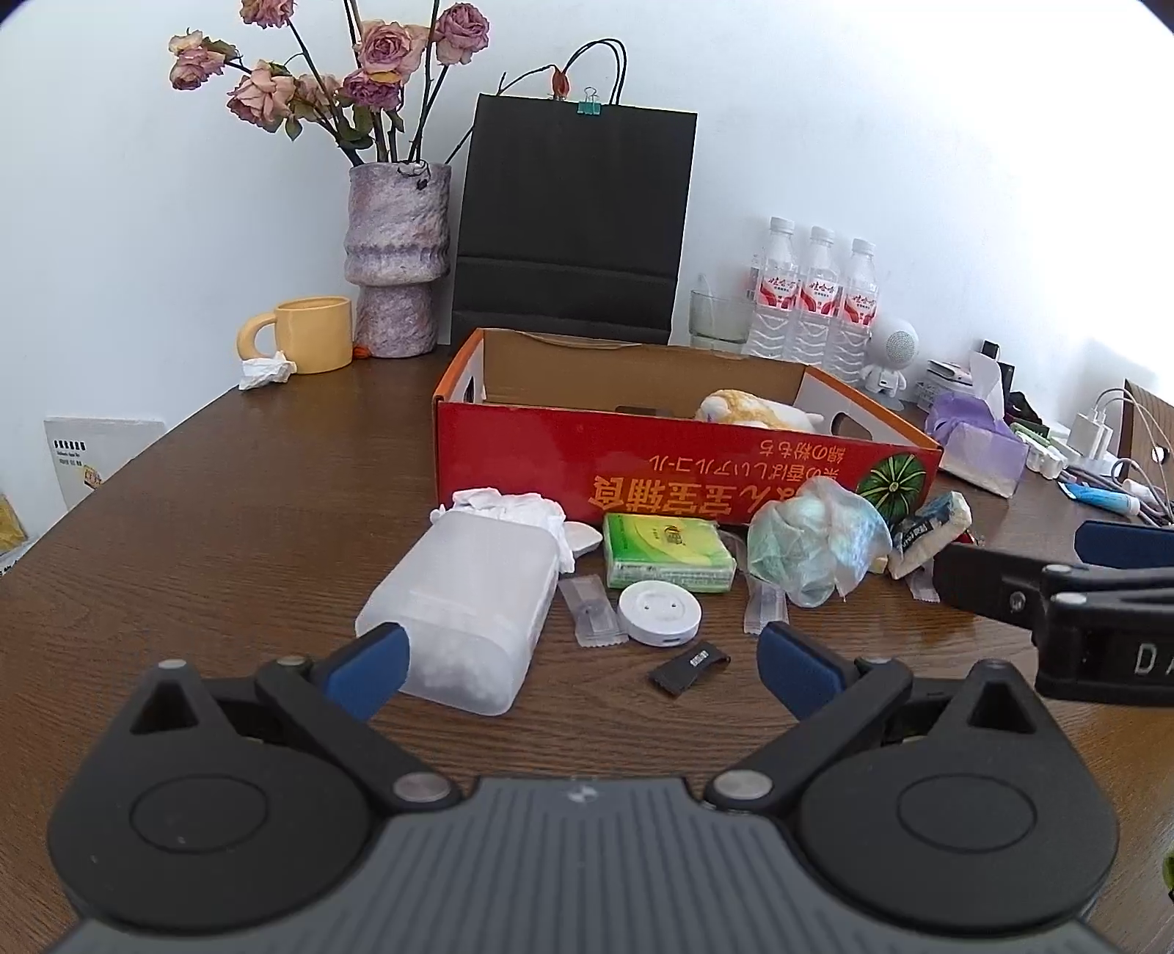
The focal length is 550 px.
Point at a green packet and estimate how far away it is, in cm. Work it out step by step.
Location: (682, 551)
Edges: (604, 549), (733, 557)
Apparent span = sqrt((733 - 604)^2 + (557 - 549)^2) = 129 px
True span ≈ 6.9 cm
Distance = focal length * true span / apparent span = 550 * 6.9 / 129 = 29.4 cm
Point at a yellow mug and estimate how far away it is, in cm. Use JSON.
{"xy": [312, 329], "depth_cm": 54.1}
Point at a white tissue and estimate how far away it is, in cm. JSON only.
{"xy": [275, 369], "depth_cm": 50.5}
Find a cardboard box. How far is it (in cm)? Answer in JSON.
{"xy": [585, 422], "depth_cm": 28.8}
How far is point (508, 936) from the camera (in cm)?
3.7
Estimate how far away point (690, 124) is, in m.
0.50
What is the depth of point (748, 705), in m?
0.22
